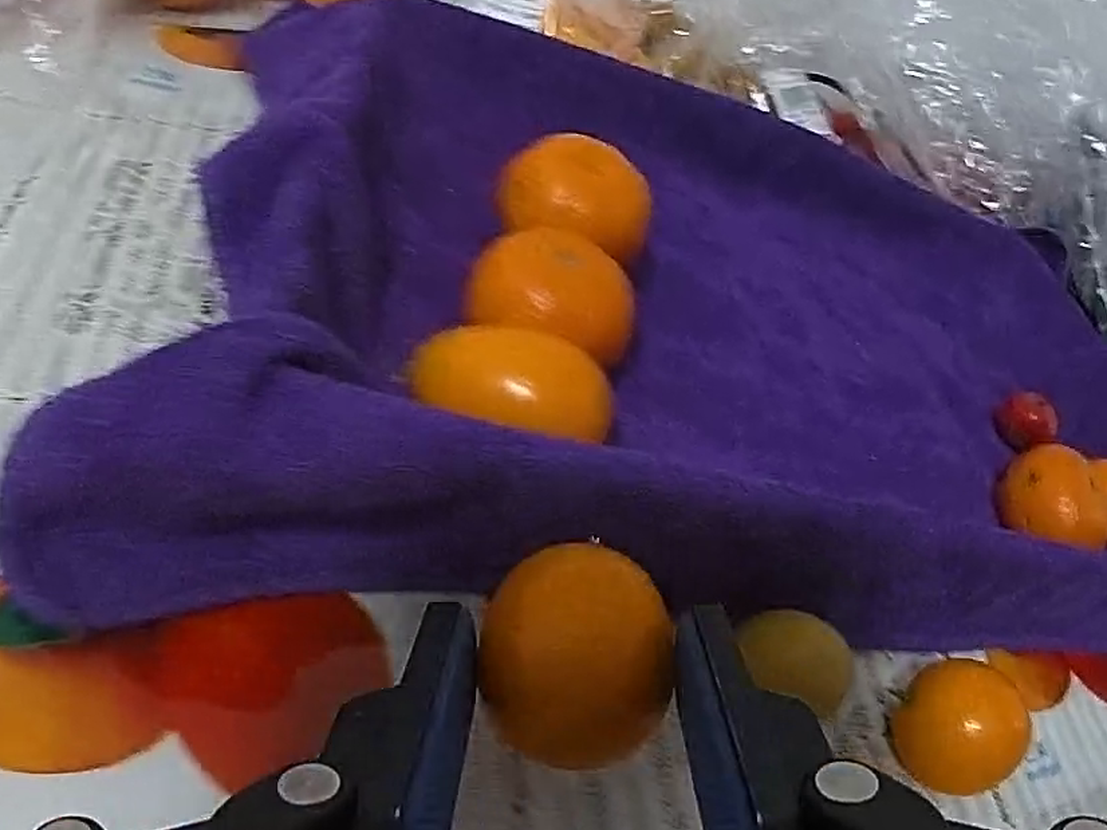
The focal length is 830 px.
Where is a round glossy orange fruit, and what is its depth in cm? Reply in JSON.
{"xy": [576, 652], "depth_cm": 10.8}
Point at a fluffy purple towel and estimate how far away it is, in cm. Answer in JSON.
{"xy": [802, 345], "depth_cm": 26.5}
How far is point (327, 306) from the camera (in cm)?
16.0
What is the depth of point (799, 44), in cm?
36.0
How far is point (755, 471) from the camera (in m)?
0.212
